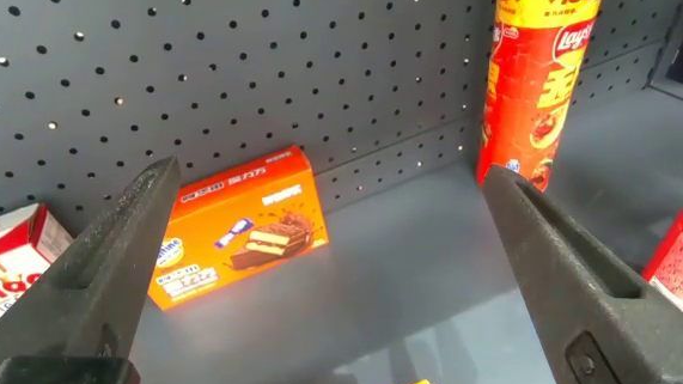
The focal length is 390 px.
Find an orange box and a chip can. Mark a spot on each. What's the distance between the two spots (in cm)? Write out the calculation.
Orange box: at (241, 221), depth ≈ 33.2 cm
Chip can: at (534, 85), depth ≈ 30.0 cm
Gap across the image ≈ 25.5 cm
Depth gap = 33.2 - 30.0 = 3.2 cm
Straight-line distance = √(gap across the image² + depth gap²) = √(25.5² + 3.2²) = 25.7 cm
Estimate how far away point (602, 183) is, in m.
0.399
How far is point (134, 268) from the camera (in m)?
0.093
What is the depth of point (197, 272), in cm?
35.1
